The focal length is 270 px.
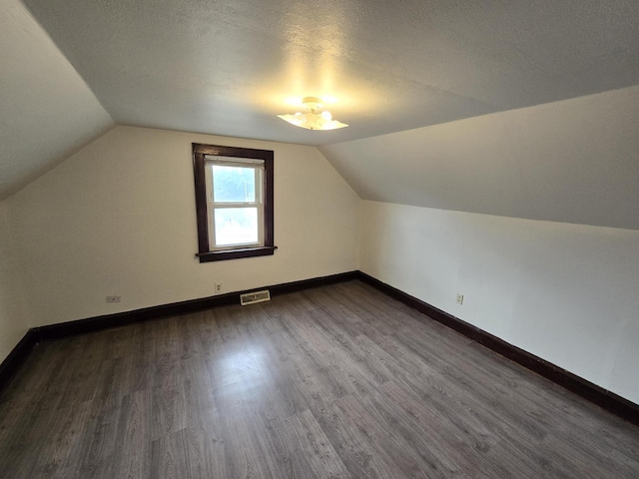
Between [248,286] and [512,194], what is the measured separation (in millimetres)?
2947

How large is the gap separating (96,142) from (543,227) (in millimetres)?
3970

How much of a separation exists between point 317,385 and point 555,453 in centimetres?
152

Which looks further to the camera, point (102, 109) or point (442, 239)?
point (442, 239)

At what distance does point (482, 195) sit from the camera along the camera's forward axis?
240cm

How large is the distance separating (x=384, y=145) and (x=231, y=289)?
2.43 metres

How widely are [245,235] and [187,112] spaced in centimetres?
167

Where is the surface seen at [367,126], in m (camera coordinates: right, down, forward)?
(0.40, -0.93, 2.23)

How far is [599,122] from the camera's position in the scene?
53.0 inches

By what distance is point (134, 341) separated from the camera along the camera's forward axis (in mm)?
2604

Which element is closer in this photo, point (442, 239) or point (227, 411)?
point (227, 411)

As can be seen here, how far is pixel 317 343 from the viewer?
8.75 feet

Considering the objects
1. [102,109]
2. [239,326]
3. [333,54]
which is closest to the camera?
[333,54]

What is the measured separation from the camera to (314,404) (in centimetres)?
194

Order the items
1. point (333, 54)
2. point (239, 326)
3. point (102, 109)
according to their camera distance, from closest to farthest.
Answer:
point (333, 54) → point (102, 109) → point (239, 326)

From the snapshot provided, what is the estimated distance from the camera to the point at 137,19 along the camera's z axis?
0.88 metres

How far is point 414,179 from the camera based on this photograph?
2.84m

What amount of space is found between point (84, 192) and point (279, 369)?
239 centimetres

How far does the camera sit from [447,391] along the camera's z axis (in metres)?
2.10

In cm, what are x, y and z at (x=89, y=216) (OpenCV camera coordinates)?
(-216, -22, 256)

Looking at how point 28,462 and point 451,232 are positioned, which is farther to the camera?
point 451,232

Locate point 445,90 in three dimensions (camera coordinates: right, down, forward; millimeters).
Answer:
(630, -744, 1361)

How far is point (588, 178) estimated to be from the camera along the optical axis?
166cm
